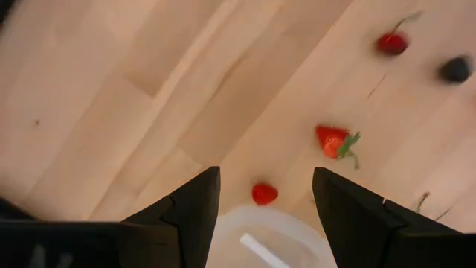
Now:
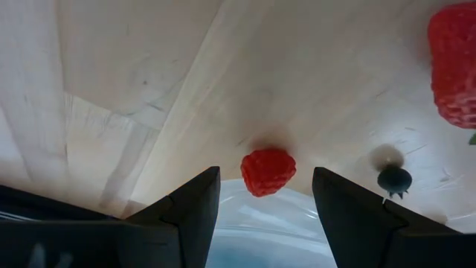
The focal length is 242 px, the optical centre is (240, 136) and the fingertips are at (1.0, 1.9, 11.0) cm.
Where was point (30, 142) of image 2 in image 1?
[127, 178]
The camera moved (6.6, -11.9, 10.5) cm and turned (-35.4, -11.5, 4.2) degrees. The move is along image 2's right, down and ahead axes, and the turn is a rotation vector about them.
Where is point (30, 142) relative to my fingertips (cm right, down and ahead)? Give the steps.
Match in image 1: (127, 178)
Lens distortion: small
Without the rotation = (127, 178) rotated by (35.4, 11.5, -4.2) degrees = (174, 29)
Parallax in x = 174 - 30 = 144 px
Pixels from centre = 174 - 240 = -66 px
Depth = (focal length * move right - pixels from centre * move ahead) / parallax = (242 * 6.6 - (-66) * 10.5) / 144 = (1597.2 - (-693)) / 144 = 2290.2 / 144 = 15.9 cm
Right of the camera: about -14.0 cm
Down from the camera: about 0.4 cm
Offset = (right, down, depth) - fingertips = (-14.0, 0.4, 15.9) - (1.0, 1.9, 11.0) = (-15.0, -1.5, 4.9) cm
Would the fingertips close on that exact spot? no
